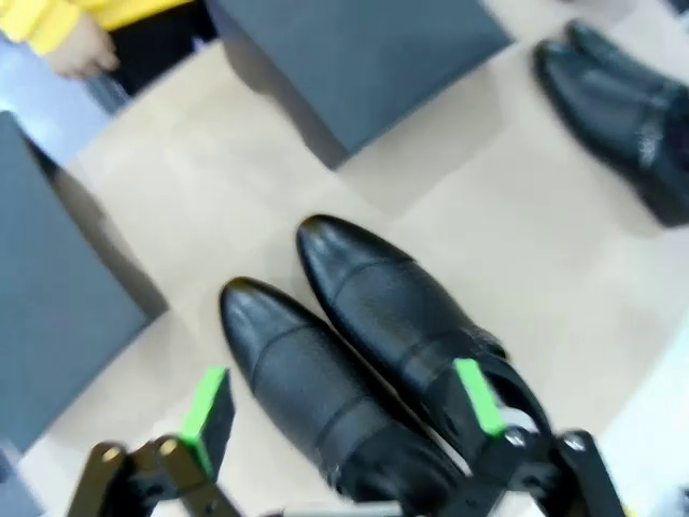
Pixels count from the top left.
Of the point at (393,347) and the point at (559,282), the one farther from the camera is the point at (559,282).
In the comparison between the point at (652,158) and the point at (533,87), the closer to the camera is the point at (652,158).
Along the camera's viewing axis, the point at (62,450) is 29.4 cm out.
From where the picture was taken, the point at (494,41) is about 30.0 cm away.
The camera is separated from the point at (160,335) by 31.8 cm.
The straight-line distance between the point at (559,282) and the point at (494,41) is 23.5 cm.
